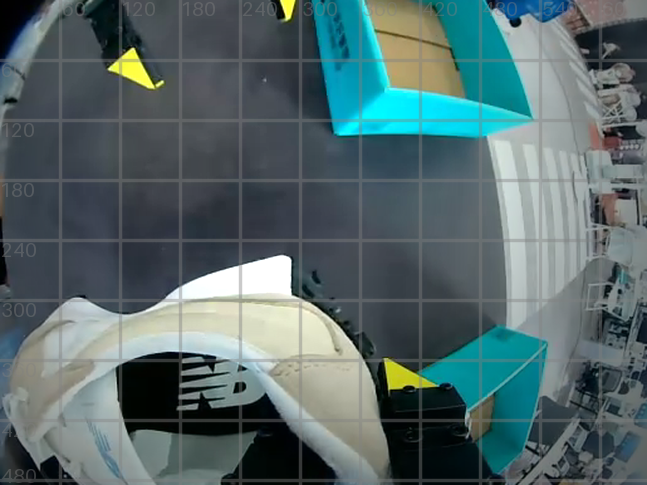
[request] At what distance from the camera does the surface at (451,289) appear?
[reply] Close to 42.3 cm.
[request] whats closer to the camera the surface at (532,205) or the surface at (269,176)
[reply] The surface at (269,176) is nearer.
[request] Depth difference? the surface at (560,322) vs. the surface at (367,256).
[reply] About 156.4 cm further away.
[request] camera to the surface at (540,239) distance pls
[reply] Its depth is about 168.1 cm.
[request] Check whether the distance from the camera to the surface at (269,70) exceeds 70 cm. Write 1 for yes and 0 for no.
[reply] 0
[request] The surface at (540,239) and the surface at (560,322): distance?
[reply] Just about 122.5 cm.
